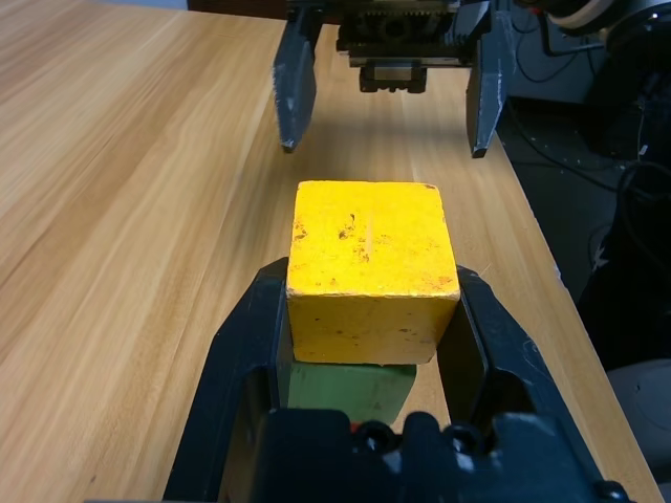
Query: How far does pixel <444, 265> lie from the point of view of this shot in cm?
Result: 9.8cm.
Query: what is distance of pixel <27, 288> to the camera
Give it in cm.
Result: 23.0cm.
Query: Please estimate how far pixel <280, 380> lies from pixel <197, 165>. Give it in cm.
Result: 28.3cm.
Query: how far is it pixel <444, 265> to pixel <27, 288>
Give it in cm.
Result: 23.9cm.
